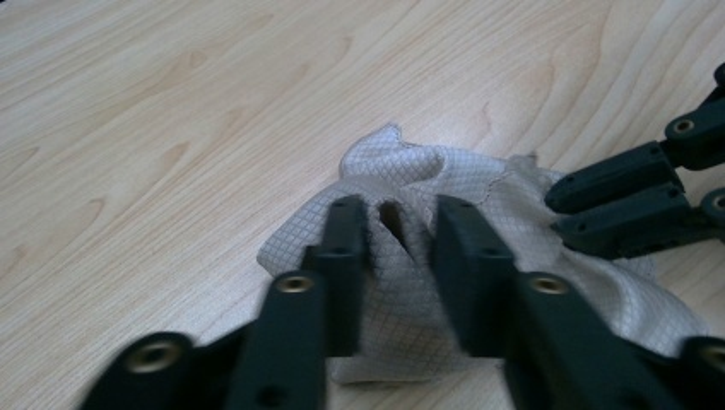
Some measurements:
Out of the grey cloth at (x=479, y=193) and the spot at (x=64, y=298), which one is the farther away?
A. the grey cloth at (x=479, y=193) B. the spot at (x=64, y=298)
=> B
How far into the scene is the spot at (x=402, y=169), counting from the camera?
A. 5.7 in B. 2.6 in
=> A
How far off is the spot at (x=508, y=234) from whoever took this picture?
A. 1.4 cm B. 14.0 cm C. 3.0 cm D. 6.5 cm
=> B
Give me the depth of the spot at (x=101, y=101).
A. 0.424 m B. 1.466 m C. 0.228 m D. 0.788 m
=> C
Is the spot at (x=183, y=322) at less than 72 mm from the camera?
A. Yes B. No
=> B
